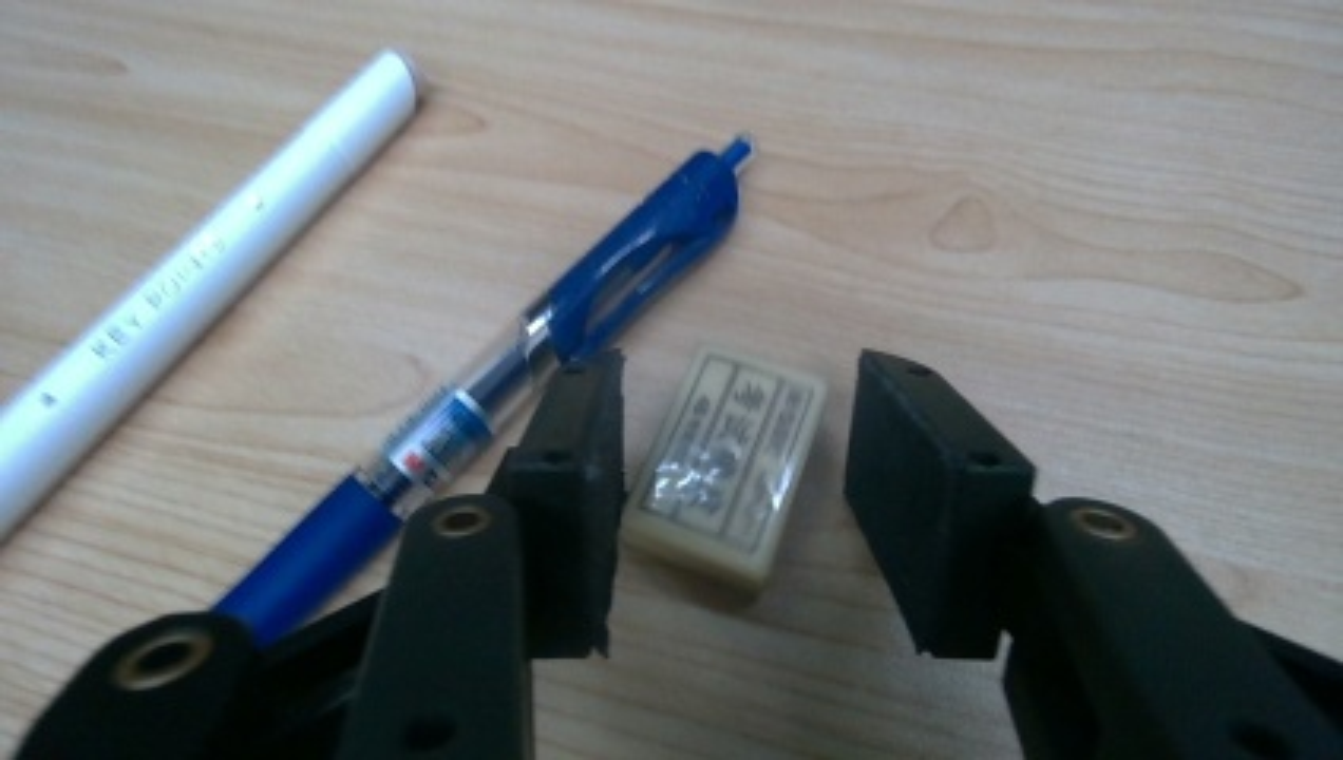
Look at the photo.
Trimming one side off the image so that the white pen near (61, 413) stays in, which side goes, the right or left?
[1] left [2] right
2
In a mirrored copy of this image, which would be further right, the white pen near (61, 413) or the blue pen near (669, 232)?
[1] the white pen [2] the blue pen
1
